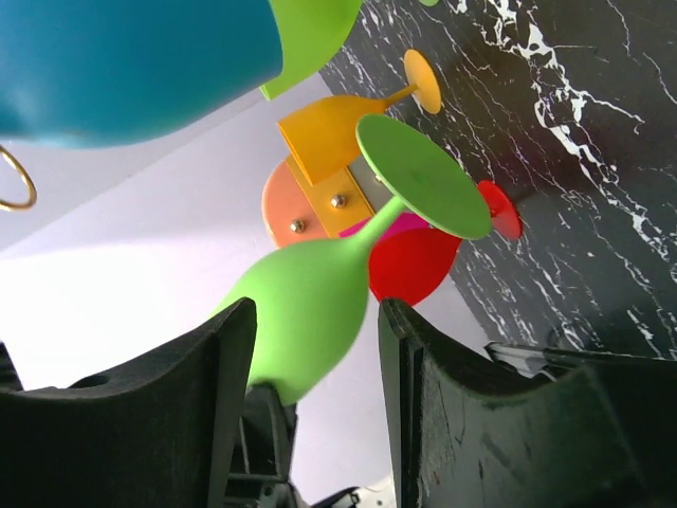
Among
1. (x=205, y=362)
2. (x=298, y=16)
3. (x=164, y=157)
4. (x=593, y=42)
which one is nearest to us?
(x=205, y=362)

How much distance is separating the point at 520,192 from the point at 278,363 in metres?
0.29

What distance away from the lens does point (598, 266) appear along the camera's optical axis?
33.9 cm

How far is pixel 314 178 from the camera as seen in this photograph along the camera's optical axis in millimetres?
443

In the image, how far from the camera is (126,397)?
58 mm

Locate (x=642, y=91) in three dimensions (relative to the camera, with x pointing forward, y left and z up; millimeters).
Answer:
(217, -160, 88)

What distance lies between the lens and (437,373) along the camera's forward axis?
78 millimetres

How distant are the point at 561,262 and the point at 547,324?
0.14 m

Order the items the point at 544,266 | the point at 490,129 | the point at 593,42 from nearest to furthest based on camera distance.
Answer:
the point at 593,42, the point at 490,129, the point at 544,266

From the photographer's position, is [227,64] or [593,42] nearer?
[227,64]

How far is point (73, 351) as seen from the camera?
0.92m

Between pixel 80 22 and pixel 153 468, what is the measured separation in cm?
12.7

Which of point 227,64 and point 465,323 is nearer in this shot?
point 227,64

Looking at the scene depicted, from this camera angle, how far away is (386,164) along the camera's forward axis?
0.576 feet

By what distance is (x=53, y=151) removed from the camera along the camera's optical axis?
2.655ft

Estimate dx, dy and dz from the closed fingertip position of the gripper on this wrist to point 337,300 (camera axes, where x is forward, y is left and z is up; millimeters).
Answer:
(68, -7, -5)

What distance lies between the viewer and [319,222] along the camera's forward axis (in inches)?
25.30

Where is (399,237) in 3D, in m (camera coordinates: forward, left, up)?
(0.431, -0.062, 0.021)

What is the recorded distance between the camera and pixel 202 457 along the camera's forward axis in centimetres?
8.6

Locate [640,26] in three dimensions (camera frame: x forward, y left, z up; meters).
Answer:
(0.200, -0.146, 0.112)

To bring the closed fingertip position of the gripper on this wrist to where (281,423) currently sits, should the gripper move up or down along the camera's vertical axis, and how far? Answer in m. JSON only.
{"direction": "down", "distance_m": 0.083}

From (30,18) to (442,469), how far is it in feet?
0.52

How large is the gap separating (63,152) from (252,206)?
38.6 centimetres

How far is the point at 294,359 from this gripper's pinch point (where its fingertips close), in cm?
8.6

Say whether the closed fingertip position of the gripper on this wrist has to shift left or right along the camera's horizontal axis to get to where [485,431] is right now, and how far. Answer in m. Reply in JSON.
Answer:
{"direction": "right", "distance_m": 0.026}

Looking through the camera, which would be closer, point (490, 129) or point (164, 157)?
point (490, 129)

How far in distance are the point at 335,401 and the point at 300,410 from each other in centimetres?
7.5
